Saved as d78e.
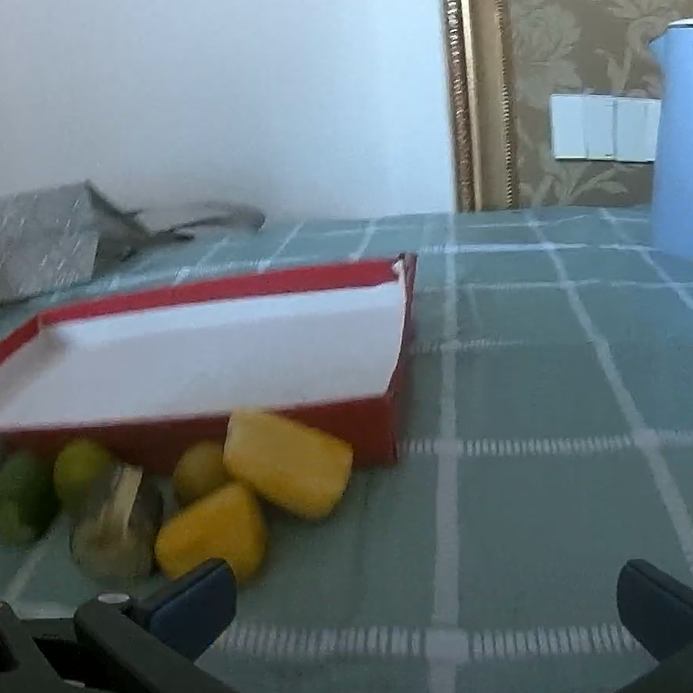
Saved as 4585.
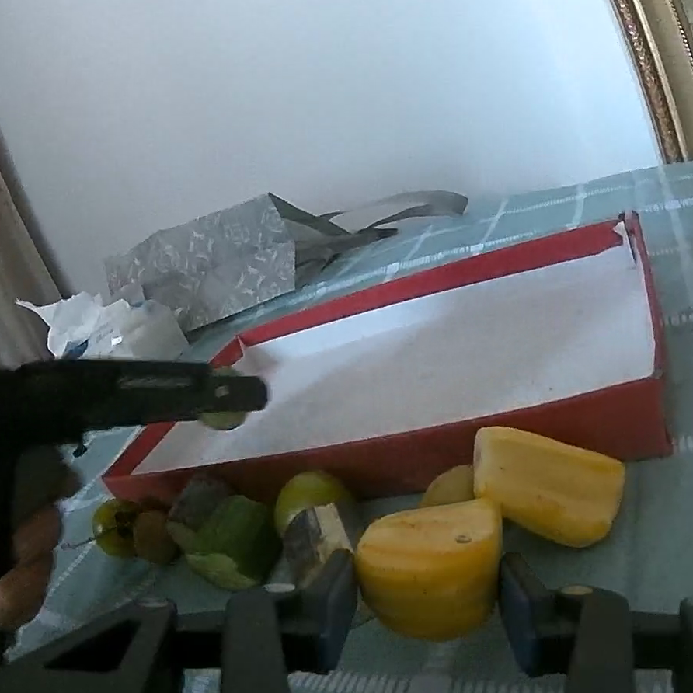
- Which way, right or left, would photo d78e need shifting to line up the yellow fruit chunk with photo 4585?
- right
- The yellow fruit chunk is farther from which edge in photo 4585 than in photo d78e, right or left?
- left
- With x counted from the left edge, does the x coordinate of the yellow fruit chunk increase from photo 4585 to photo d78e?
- no
